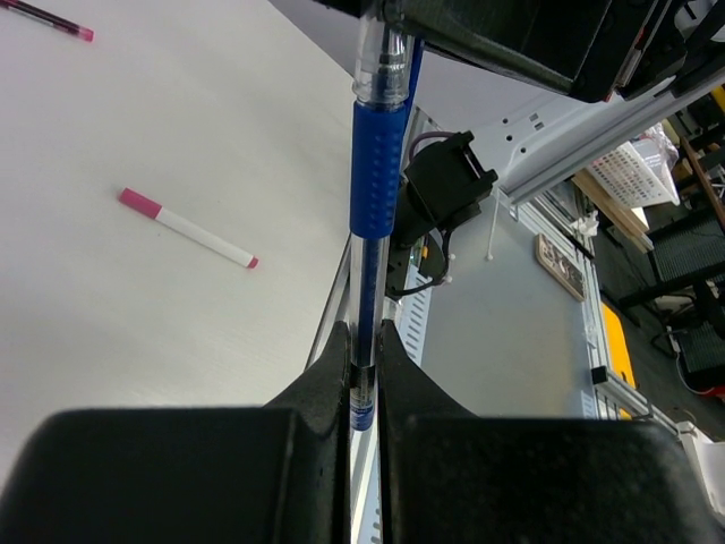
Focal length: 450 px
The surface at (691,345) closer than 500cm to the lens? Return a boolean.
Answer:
True
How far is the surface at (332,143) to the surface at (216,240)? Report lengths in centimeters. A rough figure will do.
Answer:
~24cm.
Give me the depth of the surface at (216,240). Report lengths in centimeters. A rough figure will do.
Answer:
~39cm.
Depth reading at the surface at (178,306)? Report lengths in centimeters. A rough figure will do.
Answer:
~35cm.
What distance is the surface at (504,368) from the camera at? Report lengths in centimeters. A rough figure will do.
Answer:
~60cm.
